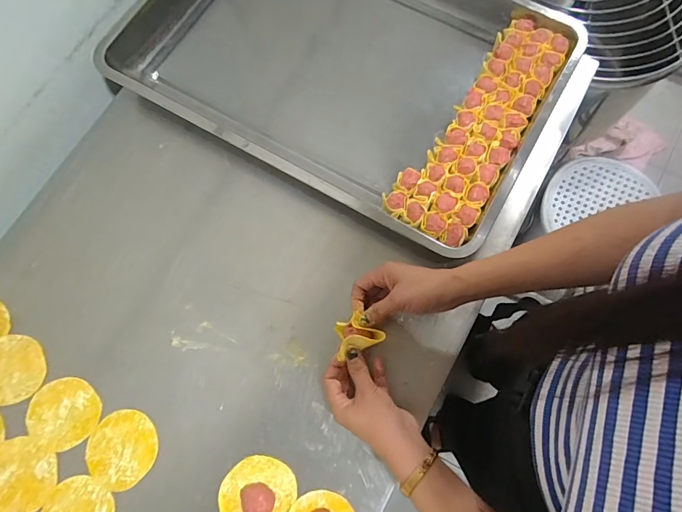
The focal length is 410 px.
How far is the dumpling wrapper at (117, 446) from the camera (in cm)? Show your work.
Edges: (121, 410), (121, 492)
Actual size ≈ 9.6 cm
Apparent size = 492 − 410 = 82 px
Depth = focal length × actual size ÷ apparent size = 410 × 9.6 ÷ 82 = 48.0 cm
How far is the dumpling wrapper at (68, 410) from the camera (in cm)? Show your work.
Edges: (25, 414), (101, 414)
Actual size ≈ 9.0 cm
Apparent size = 101 − 25 = 76 px
Depth = focal length × actual size ÷ apparent size = 410 × 9.0 ÷ 76 = 48.6 cm
